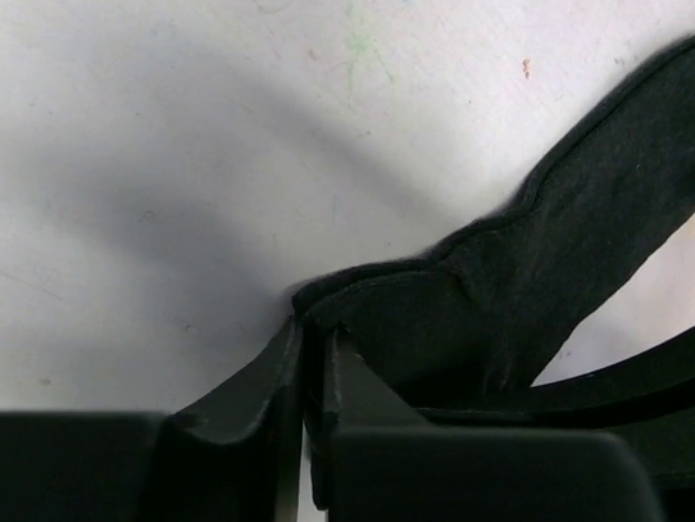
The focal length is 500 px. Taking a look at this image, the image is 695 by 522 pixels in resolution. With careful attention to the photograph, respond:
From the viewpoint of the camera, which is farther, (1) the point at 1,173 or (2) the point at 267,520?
(1) the point at 1,173

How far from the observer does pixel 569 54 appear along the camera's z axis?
0.171 m

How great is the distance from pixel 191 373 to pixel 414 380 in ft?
0.261

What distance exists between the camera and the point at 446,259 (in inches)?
6.75

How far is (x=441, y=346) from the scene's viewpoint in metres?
0.182

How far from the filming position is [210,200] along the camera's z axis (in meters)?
0.126

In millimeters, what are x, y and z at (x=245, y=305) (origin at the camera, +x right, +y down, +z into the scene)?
(-29, 13, 142)

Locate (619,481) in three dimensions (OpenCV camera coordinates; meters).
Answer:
(0.017, 0.014, 0.032)

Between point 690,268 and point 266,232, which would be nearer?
point 266,232

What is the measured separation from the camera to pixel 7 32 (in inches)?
3.66

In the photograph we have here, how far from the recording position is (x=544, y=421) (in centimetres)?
14.5

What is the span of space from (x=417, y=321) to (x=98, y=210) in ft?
0.346

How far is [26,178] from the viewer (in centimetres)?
10.3

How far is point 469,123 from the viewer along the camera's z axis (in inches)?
6.28

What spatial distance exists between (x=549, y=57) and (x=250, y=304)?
12.6cm

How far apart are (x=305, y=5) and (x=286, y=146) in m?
0.034

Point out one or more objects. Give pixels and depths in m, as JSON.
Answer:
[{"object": "black sock", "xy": [557, 252], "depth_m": 0.197}]

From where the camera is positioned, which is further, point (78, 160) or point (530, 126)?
point (530, 126)
